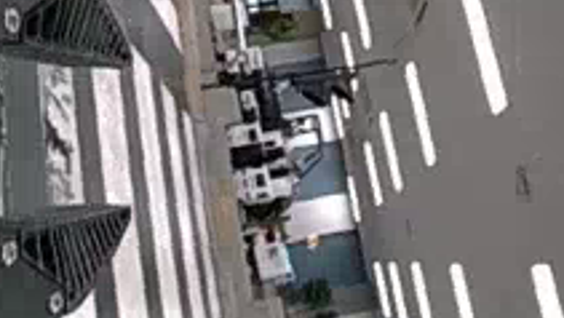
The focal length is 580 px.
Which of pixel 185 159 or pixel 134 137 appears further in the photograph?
pixel 185 159

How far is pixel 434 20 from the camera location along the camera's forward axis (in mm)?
5321

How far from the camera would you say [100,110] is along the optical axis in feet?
10.886

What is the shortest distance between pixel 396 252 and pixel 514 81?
537.5 centimetres

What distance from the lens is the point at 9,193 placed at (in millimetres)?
2096

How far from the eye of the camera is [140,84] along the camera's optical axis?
4345mm

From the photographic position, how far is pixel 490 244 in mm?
4914

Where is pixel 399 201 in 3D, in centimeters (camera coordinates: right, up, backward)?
(167.7, -60.3, -817.3)

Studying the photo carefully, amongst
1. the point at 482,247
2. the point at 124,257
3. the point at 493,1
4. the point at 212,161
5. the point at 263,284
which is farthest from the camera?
the point at 263,284

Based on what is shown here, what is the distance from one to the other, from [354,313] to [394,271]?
1778mm

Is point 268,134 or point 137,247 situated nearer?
point 137,247

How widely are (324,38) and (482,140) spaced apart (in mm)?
6518

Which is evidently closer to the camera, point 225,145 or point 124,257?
point 124,257

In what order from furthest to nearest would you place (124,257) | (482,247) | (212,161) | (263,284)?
(263,284) > (212,161) > (482,247) > (124,257)

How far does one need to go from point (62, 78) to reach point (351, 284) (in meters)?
8.649

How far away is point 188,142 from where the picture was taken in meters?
5.973

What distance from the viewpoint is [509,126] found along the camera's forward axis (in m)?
4.066

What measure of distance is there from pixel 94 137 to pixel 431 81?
3686 millimetres

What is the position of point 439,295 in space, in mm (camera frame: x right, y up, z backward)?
(1913, -1648, -6964)

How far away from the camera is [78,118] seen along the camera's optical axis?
115.77 inches

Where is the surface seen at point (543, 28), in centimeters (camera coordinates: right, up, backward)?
(154.1, 77.1, -328.5)

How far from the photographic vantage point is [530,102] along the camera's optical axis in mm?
3648

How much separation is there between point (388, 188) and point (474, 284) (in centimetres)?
314.1
